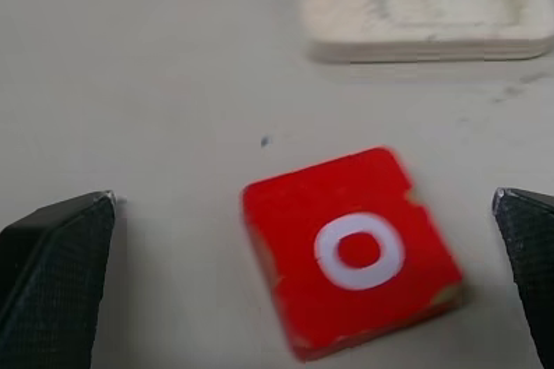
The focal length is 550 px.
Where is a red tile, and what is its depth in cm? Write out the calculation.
Position in the image: (355, 259)
Opposite edges: (322, 164), (384, 332)
Span in the image = sqrt((384 - 322)**2 + (332 - 164)**2) = 179 px
Real span ~ 3.1 cm
Depth = focal length * real span / span in the image = 550 * 3.1 / 179 = 9.5 cm
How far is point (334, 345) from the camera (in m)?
0.09
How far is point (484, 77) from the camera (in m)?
0.12
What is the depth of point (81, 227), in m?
0.08
